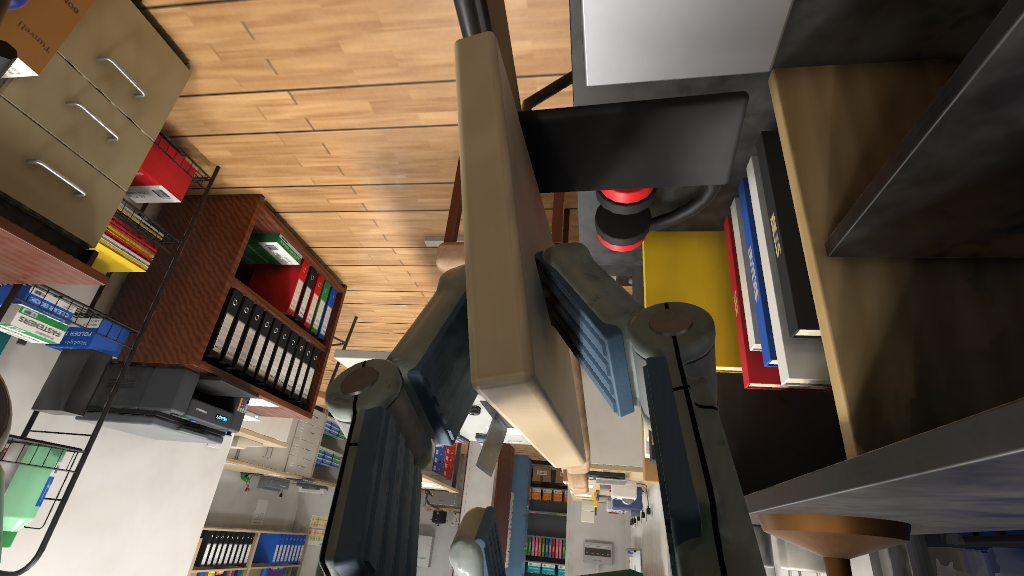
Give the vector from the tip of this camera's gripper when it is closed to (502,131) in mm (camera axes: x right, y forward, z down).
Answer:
(-5, -11, -42)

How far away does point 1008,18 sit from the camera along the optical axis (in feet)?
0.80

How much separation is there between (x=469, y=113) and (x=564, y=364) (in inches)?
3.14

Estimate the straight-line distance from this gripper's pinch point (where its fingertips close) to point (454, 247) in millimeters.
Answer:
1566

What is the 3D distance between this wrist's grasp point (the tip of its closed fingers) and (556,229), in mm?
1557

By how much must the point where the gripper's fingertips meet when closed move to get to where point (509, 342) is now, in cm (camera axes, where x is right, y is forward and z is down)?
(-0.3, -3.6, 0.4)

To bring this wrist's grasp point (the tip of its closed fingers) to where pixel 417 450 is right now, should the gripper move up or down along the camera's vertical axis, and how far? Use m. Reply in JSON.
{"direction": "down", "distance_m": 0.028}

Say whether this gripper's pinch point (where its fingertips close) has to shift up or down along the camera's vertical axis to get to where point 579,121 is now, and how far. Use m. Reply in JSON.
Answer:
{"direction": "up", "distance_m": 0.058}

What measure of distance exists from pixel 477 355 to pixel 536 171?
0.11 metres

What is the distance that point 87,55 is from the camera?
126.8 centimetres

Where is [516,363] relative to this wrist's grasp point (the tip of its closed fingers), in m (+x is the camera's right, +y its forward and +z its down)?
(-0.002, -0.039, 0.008)

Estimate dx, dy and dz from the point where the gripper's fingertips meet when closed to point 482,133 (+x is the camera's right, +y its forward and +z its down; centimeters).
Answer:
(-0.9, -1.0, -4.2)

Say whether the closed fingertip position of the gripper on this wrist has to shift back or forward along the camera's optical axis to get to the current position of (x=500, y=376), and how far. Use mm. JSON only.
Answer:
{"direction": "back", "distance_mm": 39}

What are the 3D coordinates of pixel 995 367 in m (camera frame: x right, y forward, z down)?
(0.365, 0.374, 0.060)

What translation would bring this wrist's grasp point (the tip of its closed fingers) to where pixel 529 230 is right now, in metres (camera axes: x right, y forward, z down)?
(0.002, -0.001, -0.020)

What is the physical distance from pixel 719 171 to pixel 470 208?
0.10 metres

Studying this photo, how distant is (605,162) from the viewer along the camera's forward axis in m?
0.17

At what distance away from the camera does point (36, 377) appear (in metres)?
1.76

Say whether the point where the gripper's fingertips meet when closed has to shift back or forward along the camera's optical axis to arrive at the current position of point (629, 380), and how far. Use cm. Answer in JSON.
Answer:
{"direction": "back", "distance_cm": 2.8}

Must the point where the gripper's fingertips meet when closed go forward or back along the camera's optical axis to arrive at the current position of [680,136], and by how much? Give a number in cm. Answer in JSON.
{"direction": "forward", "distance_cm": 3.1}
